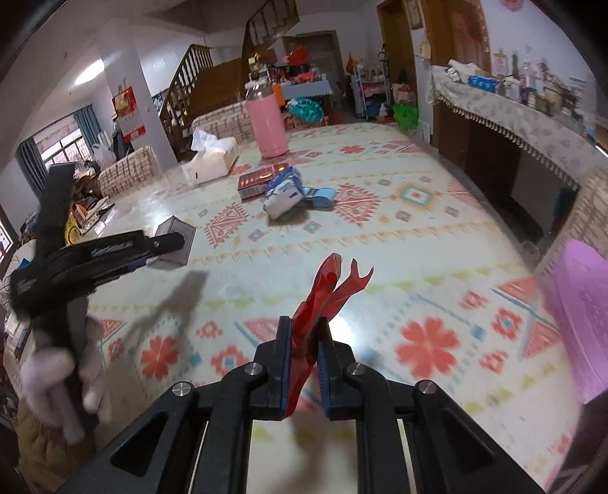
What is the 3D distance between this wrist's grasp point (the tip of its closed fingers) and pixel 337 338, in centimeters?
6.1

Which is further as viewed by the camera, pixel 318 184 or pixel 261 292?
pixel 318 184

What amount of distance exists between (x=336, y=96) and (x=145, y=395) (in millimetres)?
4967

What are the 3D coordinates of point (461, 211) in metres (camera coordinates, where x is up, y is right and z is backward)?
(0.067, 0.213, -0.250)

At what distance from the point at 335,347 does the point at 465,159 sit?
5.105ft

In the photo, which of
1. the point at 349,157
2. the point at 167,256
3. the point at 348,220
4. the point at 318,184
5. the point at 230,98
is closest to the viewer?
the point at 167,256

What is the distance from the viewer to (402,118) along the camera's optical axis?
7.590 ft

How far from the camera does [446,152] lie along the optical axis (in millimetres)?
1270

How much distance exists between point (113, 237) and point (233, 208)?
24.5cm

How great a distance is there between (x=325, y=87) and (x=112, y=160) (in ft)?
9.535

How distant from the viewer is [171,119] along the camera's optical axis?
8.863 ft

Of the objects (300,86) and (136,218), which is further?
(300,86)

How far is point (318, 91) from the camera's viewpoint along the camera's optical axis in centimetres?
227.2

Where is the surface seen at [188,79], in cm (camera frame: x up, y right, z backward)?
(330.0, -201.5, -289.2)

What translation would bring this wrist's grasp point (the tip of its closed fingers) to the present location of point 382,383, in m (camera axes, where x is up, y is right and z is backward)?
(-0.001, 0.024, 0.067)

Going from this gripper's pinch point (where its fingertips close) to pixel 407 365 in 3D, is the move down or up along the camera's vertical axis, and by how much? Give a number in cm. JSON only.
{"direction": "down", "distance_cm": 4.0}

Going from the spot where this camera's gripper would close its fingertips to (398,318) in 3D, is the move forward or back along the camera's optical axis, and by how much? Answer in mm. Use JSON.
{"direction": "forward", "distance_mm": 48}

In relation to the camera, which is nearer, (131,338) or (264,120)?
(131,338)

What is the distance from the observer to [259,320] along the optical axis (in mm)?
204

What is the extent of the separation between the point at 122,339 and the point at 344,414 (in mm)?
285

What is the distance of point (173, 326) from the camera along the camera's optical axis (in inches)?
8.51

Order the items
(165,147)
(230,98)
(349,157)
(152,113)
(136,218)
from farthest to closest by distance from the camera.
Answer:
(230,98)
(165,147)
(152,113)
(136,218)
(349,157)

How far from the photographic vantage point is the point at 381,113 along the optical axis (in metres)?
3.016

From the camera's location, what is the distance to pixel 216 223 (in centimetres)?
33.8

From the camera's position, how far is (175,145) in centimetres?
276.8

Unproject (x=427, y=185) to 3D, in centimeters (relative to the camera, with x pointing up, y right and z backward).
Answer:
(11.7, 19.4, -30.4)

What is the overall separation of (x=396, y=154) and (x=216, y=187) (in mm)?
371
